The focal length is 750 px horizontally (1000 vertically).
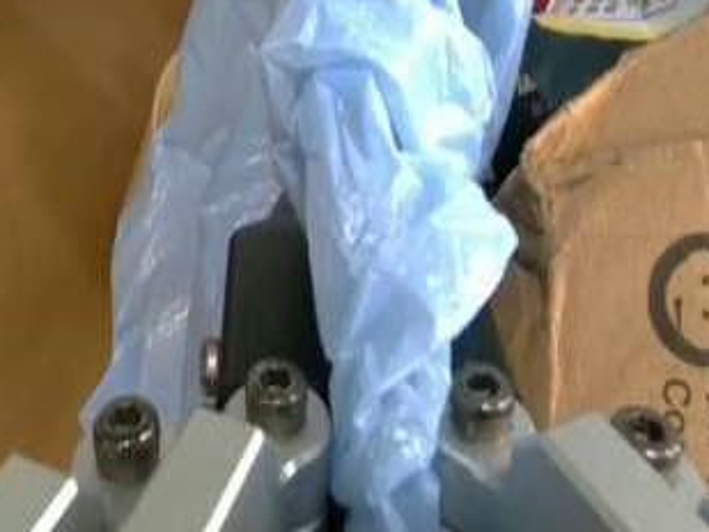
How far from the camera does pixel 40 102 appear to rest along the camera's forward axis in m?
0.974

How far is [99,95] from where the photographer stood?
1.026 meters

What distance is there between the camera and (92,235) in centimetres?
96.2

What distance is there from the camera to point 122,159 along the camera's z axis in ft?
3.332

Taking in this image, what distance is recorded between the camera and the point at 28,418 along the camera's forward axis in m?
0.854

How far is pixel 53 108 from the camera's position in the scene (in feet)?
3.221

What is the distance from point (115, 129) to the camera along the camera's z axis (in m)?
1.027
